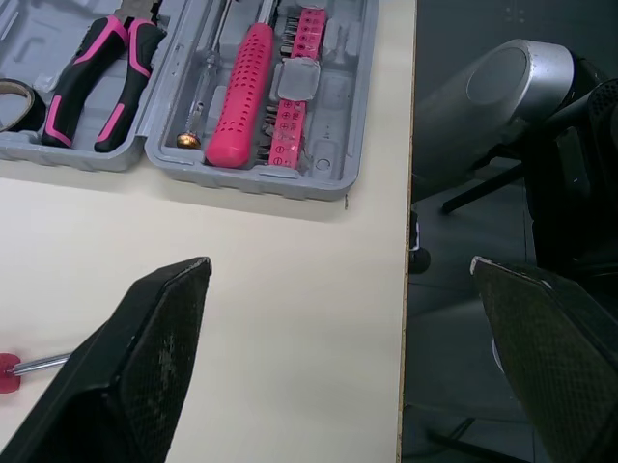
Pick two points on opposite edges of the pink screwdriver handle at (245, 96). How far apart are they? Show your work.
Real size ≈ 2.0 cm
Endpoints: (227, 90), (260, 101)
Size in pixels = √((260 - 227)² + (101 - 90)²) = 35 px
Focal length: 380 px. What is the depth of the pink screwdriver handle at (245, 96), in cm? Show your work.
Distance from the camera = focal length × real size / size in pixels = 380 × 2.0 / 35 = 21.7 cm
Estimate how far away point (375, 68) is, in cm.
25.8
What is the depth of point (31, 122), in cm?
22.2
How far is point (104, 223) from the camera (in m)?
0.21
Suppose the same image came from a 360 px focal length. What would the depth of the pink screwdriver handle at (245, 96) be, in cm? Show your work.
Distance from the camera = focal length × real size / size in pixels = 360 × 2.0 / 35 = 20.6 cm
